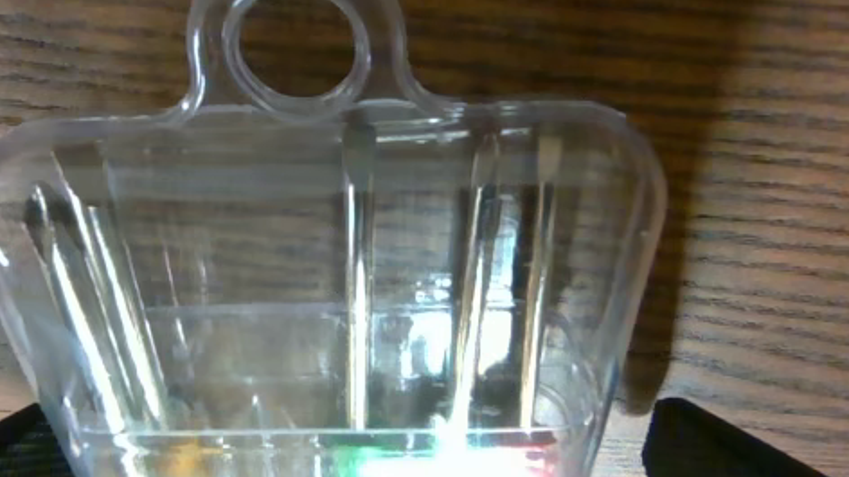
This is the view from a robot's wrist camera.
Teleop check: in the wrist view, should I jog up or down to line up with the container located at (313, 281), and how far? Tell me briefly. I'd say 2.8 cm up.
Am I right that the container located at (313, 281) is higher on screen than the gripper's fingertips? Yes.
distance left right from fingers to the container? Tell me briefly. About 0.7 cm to the left, I think.
